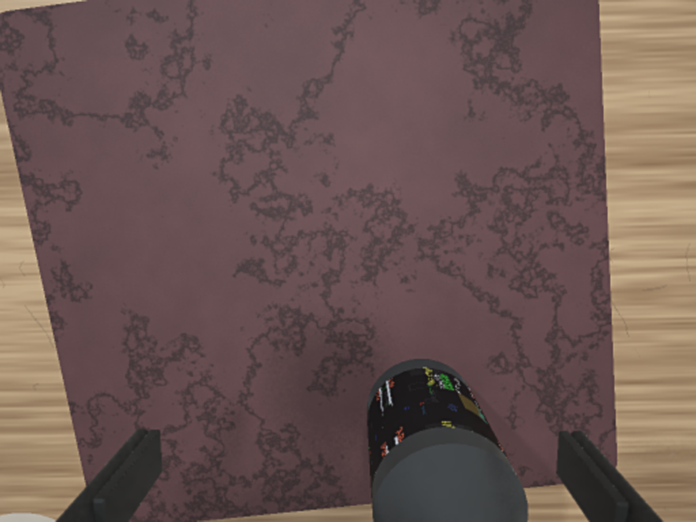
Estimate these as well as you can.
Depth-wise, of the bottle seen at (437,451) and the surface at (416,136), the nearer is the bottle seen at (437,451).
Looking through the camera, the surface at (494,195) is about 28.5 centimetres away.
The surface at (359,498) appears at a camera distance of 31.5 centimetres.
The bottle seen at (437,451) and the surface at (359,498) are 13.4 centimetres apart.
